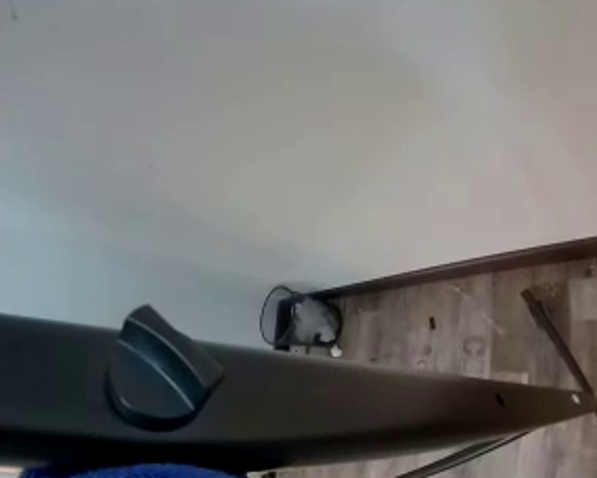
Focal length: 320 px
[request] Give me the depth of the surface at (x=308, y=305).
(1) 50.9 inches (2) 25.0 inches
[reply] 1
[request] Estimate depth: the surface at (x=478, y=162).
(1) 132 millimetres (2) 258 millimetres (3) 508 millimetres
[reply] 3
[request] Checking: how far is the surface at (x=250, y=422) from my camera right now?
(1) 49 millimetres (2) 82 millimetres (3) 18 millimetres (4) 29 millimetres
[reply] 2
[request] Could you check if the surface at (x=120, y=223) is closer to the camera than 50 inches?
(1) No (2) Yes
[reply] 2
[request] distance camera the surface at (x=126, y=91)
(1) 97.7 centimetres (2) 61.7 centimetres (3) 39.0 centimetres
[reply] 3
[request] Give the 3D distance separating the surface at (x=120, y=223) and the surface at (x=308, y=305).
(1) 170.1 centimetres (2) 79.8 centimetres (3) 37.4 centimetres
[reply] 2
